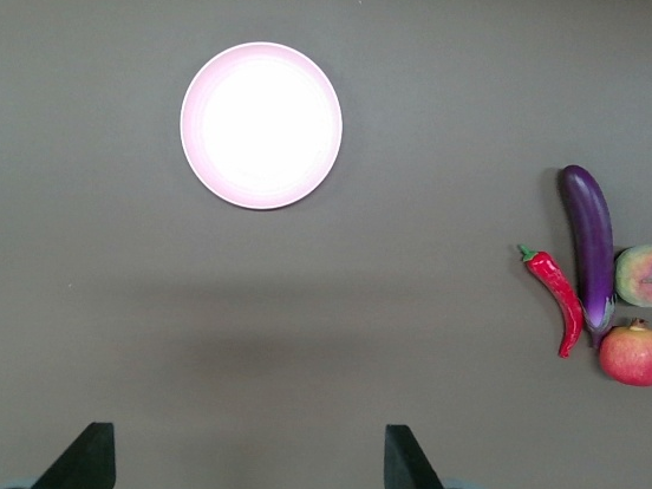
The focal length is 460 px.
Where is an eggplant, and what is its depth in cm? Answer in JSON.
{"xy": [585, 202], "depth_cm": 56.3}
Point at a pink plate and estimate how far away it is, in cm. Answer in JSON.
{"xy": [261, 115], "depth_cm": 57.0}
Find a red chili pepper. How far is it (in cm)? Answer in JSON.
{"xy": [540, 262], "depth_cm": 58.9}
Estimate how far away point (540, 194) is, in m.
0.595
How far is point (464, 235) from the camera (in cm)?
60.4
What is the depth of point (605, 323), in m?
0.591
